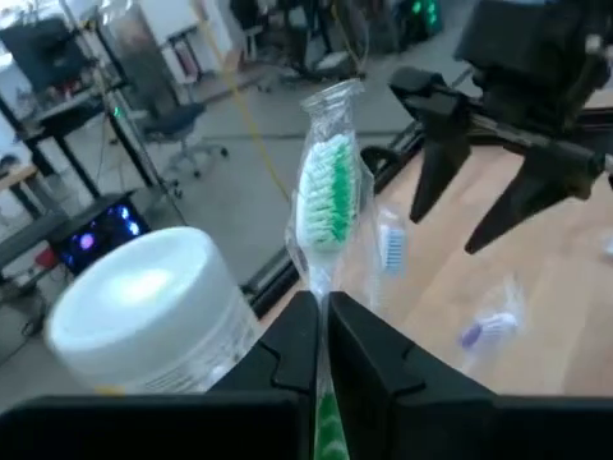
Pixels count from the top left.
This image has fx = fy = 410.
### Determine the additional camera distance of the spot at pixel x=73, y=366 over the spot at pixel x=378, y=346. Measure in cm. Digits only.
13.2

### What is the true 3D distance from the spot at pixel x=45, y=235 to the spot at pixel x=378, y=346? Measure in cm. Digits only.
253.9

### Estimate the real-world distance between the spot at pixel x=522, y=141 and the spot at pixel x=258, y=359. Measure in cm. Digits only.
25.5

### Which one is closer up, the spot at pixel x=522, y=141 or the spot at pixel x=258, y=359?
spot at pixel x=258, y=359

### What's the length of the vector from the spot at pixel x=73, y=366 to the spot at pixel x=344, y=33? Measure in cm. Digits only.
482.0

### Given the spot at pixel x=567, y=350 and the spot at pixel x=45, y=235, return the one farther from the camera.
spot at pixel x=45, y=235

